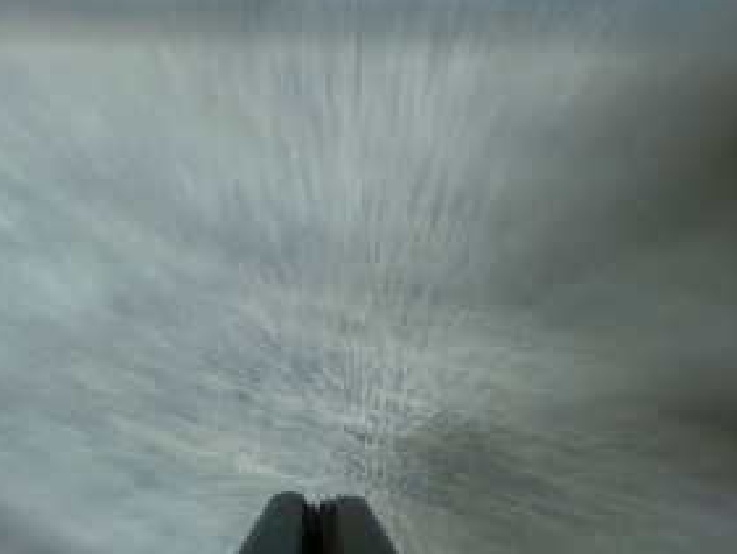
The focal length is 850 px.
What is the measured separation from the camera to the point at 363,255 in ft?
0.53

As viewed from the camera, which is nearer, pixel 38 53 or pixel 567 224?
pixel 567 224

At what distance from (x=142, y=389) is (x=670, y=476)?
4.37 inches

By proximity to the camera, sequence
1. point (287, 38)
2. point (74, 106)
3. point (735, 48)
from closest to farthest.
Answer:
point (735, 48) < point (287, 38) < point (74, 106)

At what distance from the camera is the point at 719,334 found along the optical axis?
0.433ft

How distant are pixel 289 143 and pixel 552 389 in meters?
0.07

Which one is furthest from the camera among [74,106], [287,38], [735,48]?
[74,106]

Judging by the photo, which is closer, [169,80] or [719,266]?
[719,266]

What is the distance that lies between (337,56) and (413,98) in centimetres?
1.9

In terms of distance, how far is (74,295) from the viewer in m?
0.20

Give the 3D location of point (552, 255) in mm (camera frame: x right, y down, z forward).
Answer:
(30, -4, 144)

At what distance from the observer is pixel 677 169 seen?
5.24 inches

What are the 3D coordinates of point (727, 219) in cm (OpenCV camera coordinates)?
(5.4, -0.9, 13.0)

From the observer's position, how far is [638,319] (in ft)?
0.45

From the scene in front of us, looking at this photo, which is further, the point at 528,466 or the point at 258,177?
the point at 258,177

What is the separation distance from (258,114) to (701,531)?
0.355 feet

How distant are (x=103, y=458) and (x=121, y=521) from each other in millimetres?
15

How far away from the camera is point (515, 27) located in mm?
144

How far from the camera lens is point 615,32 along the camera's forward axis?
5.37 inches

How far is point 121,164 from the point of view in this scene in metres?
0.19

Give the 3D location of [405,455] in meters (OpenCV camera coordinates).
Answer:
(0.006, 0.032, 0.159)

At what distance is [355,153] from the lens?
0.525 feet

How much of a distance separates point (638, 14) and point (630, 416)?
0.208ft
